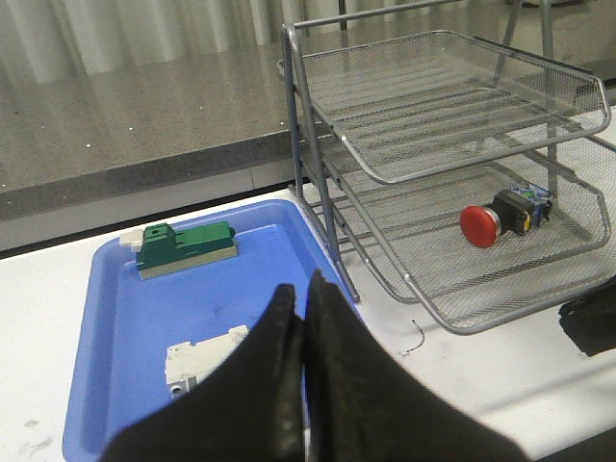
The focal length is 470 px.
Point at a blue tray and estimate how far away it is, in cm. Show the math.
Position in the image: (136, 317)
Opposite edges: (74, 370), (299, 213)
Size in pixels = √((299 - 74)² + (370 - 213)²) = 274 px
Real size ≈ 30.4 cm
Depth = focal length · real size / size in pixels = 470 · 30.4 / 274 = 52.1 cm
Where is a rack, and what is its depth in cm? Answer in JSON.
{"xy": [437, 119], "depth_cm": 50.5}
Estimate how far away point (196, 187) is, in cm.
70.9
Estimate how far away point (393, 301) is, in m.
0.497
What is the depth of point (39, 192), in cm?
63.9
